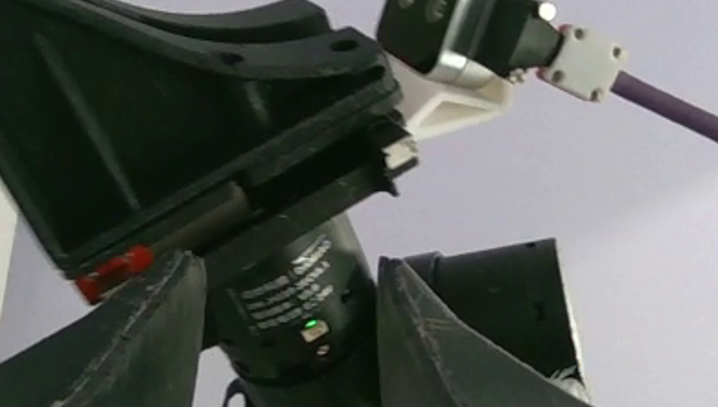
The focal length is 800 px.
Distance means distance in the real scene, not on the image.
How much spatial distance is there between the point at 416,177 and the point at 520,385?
83.6cm

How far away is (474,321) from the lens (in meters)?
0.248

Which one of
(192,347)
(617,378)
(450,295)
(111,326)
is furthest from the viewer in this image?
(617,378)

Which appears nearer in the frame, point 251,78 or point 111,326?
point 111,326

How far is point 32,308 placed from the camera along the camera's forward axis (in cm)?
85.9

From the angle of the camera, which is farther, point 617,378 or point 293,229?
point 617,378

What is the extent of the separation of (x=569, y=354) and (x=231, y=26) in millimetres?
140

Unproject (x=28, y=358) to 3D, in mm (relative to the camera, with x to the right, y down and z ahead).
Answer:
(-39, 18, 92)

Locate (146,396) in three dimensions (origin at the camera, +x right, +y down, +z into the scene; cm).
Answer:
(-2.7, 2.5, 10.1)

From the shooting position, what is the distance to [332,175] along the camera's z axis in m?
0.215

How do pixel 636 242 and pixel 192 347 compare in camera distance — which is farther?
pixel 636 242

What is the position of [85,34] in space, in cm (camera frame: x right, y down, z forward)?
(-6.6, -4.1, 18.6)

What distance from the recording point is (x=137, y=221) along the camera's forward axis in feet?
0.652

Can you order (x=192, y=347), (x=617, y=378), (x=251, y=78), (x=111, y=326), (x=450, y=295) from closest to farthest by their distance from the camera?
1. (x=111, y=326)
2. (x=192, y=347)
3. (x=251, y=78)
4. (x=450, y=295)
5. (x=617, y=378)

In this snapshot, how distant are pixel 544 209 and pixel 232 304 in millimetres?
735

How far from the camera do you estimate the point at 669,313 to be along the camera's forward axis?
0.914 metres

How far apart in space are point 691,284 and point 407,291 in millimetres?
884

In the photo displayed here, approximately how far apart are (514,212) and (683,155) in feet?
0.696

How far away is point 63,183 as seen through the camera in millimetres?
194

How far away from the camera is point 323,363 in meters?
0.250

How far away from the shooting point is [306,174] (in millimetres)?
216

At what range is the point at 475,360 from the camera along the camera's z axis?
0.312ft

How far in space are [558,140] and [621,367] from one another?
0.262 meters
